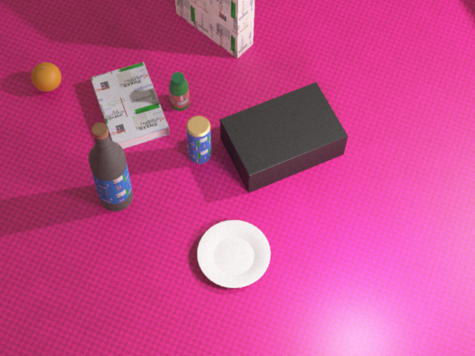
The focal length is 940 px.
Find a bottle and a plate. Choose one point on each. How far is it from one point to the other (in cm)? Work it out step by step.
Bottle: at (110, 170), depth ≈ 191.7 cm
Plate: at (234, 254), depth ≈ 203.5 cm
Offset across the image ≈ 31.1 cm
Depth offset = 203.5 − 191.7 = 11.8 cm
Distance = √(offset across the image² + depth offset²) = √(31.1² + 11.8²) = 33.3 cm
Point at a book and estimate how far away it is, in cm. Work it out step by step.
Position in the image: (130, 105)
Opposite edges: (103, 115), (156, 96)
Size in pixels = √((156 − 103)² + (115 − 96)²) = 56 px
Physical size ≈ 13.1 cm
Distance = focal length × physical size ÷ size in pixels = 940 × 13.1 ÷ 56 = 219.9 cm
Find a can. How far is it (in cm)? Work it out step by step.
Position in the image: (199, 139)
Opposite edges: (187, 140), (210, 139)
Size in pixels = √((210 − 187)² + (140 − 139)²) = 23 px
Physical size ≈ 5.0 cm
Distance = focal length × physical size ÷ size in pixels = 940 × 5.0 ÷ 23 = 204.3 cm
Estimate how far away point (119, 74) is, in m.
2.212
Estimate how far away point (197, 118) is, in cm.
204.1
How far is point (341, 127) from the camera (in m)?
2.086
